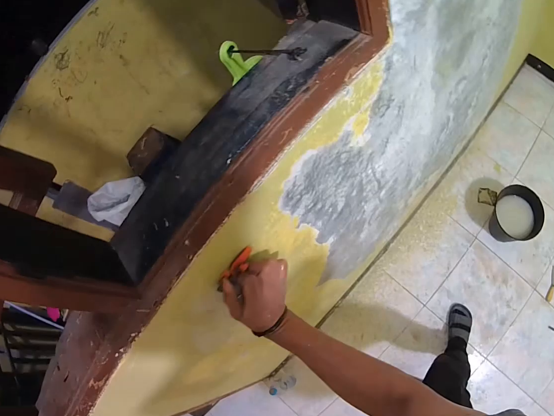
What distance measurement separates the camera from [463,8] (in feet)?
1.278

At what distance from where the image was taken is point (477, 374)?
967mm

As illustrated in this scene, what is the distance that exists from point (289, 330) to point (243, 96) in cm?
32.5

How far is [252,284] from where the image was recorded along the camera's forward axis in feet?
1.271

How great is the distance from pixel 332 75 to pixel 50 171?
165.8 cm

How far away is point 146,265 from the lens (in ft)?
1.018

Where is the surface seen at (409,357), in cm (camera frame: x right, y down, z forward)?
(56.3, 64.8, 112.2)

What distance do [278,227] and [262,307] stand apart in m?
0.116

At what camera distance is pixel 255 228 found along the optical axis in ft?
1.327

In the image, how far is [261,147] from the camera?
1.041 feet

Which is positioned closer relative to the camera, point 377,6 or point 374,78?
point 377,6

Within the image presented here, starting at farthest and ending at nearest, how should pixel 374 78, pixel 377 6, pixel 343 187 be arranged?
pixel 343 187 → pixel 374 78 → pixel 377 6

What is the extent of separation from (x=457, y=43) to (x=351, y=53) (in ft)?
1.129

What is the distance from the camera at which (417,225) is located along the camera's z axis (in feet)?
4.166

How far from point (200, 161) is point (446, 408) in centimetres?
38.9

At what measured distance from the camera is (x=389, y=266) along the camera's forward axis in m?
1.270

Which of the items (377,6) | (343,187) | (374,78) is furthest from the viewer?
(343,187)

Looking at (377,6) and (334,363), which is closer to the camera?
(377,6)

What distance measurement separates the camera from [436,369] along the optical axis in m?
0.626

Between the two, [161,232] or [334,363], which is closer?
[161,232]

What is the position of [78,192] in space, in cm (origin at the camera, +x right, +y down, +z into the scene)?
(-115.4, -10.6, 150.2)

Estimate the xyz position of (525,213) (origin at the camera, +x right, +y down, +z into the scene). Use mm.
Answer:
(948, 6, 895)

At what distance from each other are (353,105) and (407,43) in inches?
5.06
